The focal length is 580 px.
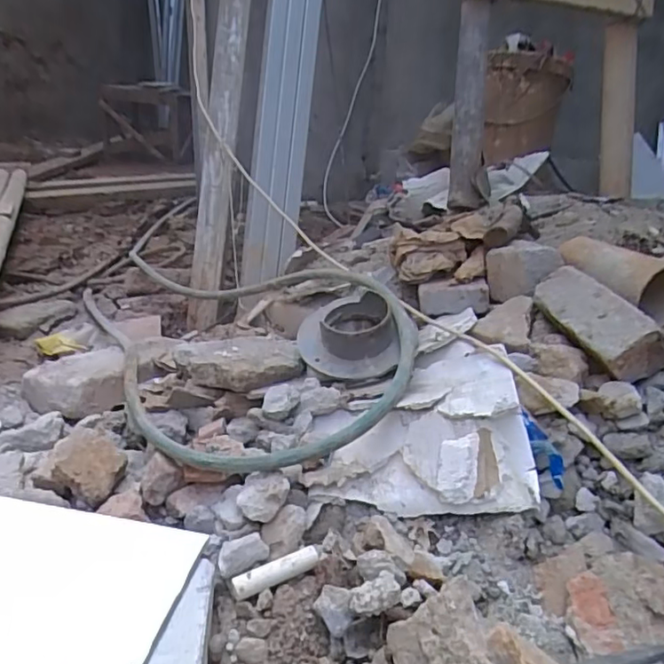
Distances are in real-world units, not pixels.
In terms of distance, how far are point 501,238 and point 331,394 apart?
0.398 m

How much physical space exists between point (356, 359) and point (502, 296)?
280mm

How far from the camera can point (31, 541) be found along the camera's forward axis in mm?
609

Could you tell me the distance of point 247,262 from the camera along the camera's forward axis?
1397 mm

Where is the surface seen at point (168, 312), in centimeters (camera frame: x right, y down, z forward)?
(-39.0, -4.5, 138.1)

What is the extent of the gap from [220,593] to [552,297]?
573mm

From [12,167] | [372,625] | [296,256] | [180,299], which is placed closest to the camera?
[372,625]

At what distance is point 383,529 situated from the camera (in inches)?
25.33

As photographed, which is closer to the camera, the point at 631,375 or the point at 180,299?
the point at 631,375

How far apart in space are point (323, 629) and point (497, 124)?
4.889 ft

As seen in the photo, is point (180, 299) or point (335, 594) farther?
point (180, 299)

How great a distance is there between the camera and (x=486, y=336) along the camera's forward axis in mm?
811

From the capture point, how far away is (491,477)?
63.5 cm

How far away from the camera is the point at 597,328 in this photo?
0.729m

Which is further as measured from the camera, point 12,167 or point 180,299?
point 12,167

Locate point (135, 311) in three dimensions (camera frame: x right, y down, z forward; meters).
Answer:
(-0.477, -0.051, 1.406)

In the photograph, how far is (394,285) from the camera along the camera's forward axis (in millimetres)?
1011

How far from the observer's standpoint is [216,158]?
1323mm

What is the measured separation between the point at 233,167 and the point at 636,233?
83.6 cm

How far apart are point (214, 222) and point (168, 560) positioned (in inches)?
36.42

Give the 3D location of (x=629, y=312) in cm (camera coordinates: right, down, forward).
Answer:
(36.7, -2.5, 71.5)

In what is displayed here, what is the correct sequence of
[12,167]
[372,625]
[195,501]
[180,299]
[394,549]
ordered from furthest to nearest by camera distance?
[12,167] → [180,299] → [195,501] → [394,549] → [372,625]

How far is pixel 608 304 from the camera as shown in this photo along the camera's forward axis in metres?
0.735
